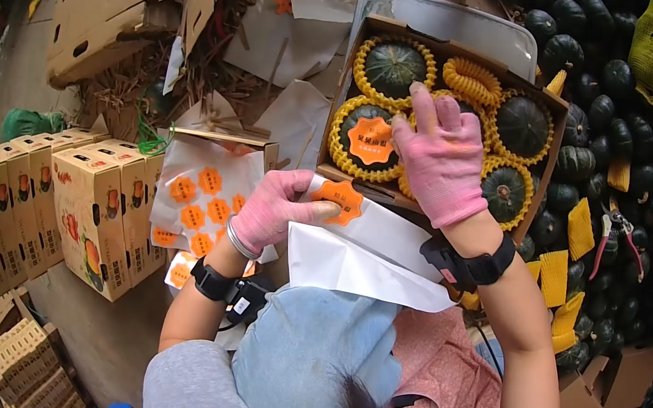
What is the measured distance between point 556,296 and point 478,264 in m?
0.383

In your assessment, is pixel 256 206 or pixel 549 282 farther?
pixel 549 282

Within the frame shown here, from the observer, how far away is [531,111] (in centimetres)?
28.3

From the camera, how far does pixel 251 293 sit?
0.308 metres

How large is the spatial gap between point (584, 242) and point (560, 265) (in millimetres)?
72

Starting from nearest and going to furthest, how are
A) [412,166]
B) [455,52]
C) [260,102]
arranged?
[412,166] → [455,52] → [260,102]

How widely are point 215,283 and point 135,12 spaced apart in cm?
51.6

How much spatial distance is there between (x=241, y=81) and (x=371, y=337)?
1.622ft

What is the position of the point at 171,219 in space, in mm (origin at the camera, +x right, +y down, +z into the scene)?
(-338, 34, 553)

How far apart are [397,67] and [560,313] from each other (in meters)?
0.611

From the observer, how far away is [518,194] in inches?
12.44

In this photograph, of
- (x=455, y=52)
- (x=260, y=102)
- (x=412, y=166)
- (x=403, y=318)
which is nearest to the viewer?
(x=412, y=166)

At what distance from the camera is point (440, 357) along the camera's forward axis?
0.386m

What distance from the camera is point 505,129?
0.303 metres

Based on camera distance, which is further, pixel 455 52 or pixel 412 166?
pixel 455 52

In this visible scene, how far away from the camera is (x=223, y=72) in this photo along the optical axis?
19.25 inches

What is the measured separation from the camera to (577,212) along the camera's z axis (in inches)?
14.52

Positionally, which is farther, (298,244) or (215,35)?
(215,35)

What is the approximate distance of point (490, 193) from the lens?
325 mm

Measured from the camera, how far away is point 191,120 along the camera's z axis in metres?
0.538

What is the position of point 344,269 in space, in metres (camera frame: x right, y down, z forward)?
(0.017, 0.062, 0.264)

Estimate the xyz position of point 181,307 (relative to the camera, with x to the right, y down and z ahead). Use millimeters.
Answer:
(-171, 122, 287)

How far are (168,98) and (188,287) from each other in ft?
1.370
